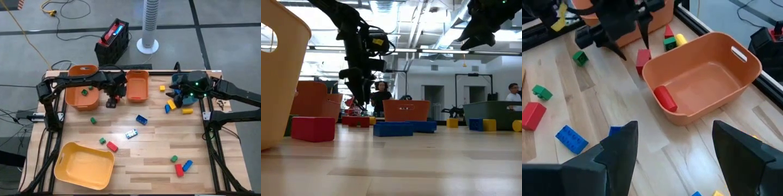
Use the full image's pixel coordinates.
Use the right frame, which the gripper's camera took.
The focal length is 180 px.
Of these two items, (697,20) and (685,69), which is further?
(697,20)

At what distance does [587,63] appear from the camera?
520 mm

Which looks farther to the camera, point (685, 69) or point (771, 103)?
point (685, 69)

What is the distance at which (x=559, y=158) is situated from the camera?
371 mm

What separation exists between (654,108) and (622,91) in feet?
0.324

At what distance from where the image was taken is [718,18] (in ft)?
6.147

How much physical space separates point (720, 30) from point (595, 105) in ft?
5.628

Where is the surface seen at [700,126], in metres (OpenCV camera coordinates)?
(0.098, 0.057, 0.356)

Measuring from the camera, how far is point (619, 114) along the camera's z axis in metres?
0.403

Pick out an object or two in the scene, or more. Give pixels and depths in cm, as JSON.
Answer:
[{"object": "red block", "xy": [665, 99], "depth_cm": 37.0}]

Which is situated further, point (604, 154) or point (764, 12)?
point (764, 12)

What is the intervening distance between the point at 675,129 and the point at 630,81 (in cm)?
17.6

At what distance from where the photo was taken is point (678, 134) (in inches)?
13.97

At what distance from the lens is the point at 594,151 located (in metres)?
0.067

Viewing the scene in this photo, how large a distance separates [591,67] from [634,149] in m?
0.459

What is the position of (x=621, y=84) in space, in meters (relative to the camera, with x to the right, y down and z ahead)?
(-0.078, -0.034, 0.452)

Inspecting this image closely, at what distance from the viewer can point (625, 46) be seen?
1.738ft

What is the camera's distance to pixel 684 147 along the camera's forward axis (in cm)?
33.8
